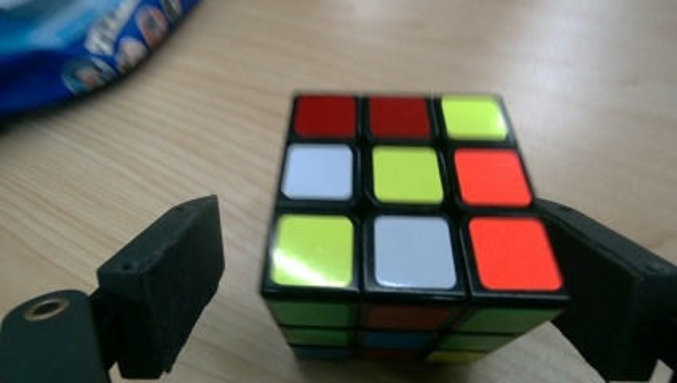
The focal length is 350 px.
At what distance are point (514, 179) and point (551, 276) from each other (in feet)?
0.064

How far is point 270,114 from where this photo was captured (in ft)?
0.561

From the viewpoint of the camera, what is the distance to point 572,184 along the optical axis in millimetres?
144

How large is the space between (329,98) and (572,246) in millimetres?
60

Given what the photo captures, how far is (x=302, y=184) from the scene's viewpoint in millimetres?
66

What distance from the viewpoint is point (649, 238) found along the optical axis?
0.129 meters

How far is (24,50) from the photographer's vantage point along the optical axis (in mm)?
154

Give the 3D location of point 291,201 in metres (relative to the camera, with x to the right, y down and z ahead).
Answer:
(-0.008, 0.002, 0.064)

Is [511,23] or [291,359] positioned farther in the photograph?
[511,23]

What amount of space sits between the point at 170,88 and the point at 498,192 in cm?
17.8

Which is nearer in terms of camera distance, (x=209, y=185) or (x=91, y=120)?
(x=209, y=185)

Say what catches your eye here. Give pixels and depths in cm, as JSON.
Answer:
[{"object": "puzzle cube", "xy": [404, 216], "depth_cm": 6.2}]

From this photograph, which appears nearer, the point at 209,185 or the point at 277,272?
the point at 277,272

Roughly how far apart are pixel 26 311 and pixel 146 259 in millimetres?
18

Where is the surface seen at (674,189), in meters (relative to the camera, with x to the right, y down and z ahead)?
(0.138, -0.001, 0.142)

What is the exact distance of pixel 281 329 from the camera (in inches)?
2.76

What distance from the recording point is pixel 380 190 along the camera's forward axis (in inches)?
2.56

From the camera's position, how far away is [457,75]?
187mm
